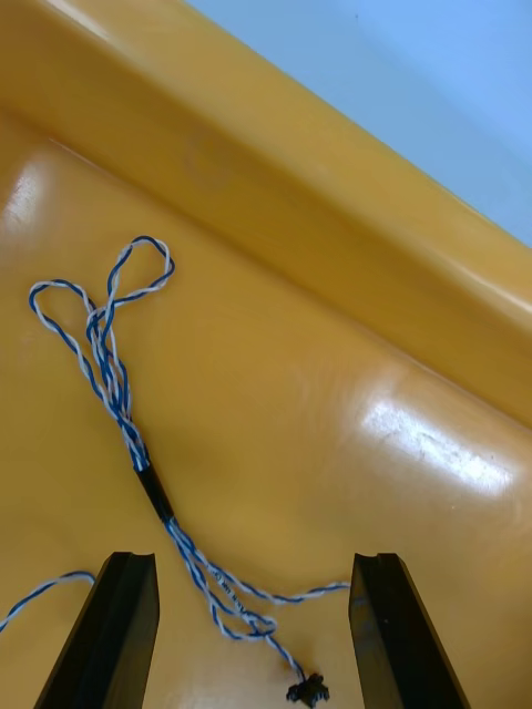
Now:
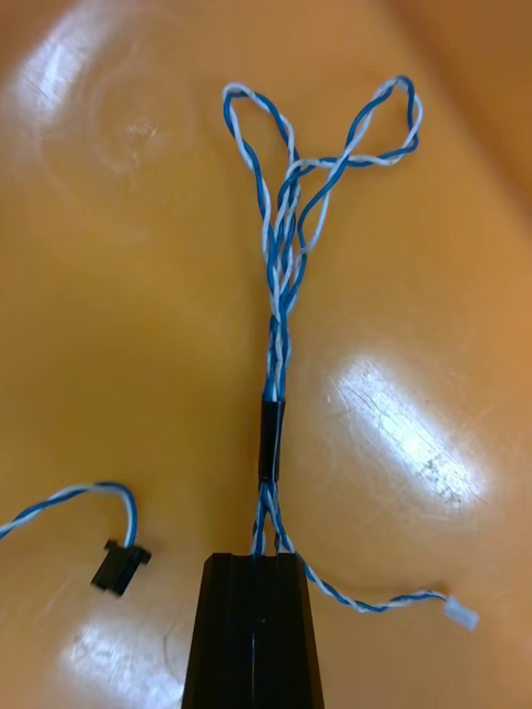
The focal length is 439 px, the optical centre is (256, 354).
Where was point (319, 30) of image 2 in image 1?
[125, 242]
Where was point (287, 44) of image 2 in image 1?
[106, 258]
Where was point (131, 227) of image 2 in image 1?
[40, 400]
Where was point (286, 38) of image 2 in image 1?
[104, 254]
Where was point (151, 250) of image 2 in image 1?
[57, 410]
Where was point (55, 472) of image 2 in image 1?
[35, 574]
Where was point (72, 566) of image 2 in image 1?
[65, 639]
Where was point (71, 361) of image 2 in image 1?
[26, 496]
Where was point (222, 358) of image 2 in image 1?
[127, 465]
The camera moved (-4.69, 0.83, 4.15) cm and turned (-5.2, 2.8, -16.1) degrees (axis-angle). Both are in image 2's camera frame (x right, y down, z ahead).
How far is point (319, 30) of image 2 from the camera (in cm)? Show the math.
In image 1: (125, 242)
Lens distortion: too large to triangulate
Depth ~ 8.7 cm
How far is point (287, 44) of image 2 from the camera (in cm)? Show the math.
In image 1: (106, 258)
Lens distortion: small
With the camera's turn undone = (106, 258) rotated by (5.2, -2.8, 16.1) degrees = (117, 171)
Shift in x = 117 - 287 = -170 px
Pixels from centre = 117 - 256 = -139 px
Depth = (focal length * move right - pixels from centre * move ahead) / shift = (439 * (-4.69) - (-139) * 4.15) / (-170) = (-2058.91 - (-576.85)) / (-170) = -1482.06 / (-170) = 8.7 cm
